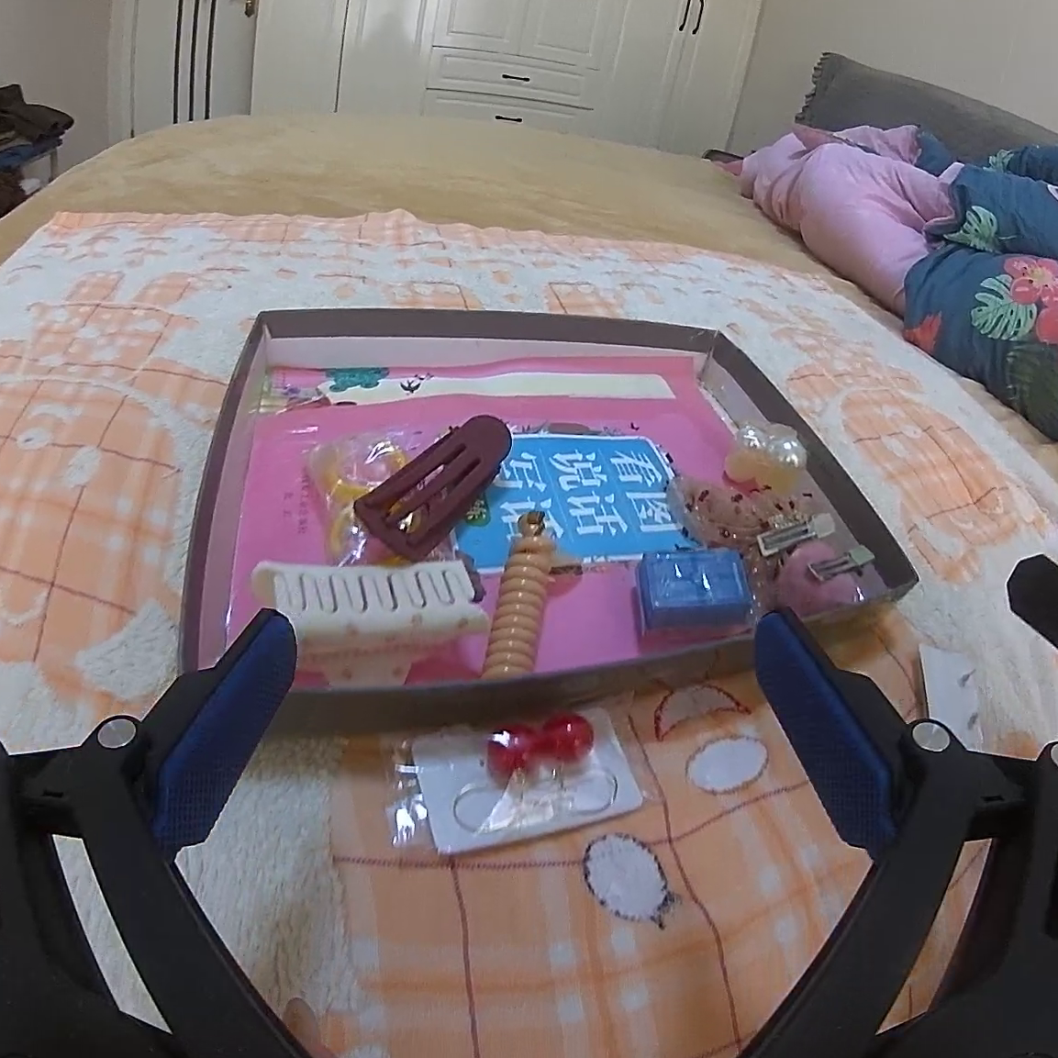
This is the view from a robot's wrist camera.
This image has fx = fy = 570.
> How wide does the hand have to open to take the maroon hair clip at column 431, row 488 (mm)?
About 32 mm.
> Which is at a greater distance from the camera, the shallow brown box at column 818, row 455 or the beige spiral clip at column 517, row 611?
The shallow brown box.
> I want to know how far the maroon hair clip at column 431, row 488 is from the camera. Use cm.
About 22.6 cm.
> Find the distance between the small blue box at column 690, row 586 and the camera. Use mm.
About 206 mm.
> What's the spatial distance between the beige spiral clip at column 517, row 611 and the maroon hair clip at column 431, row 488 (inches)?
About 2.4 in.
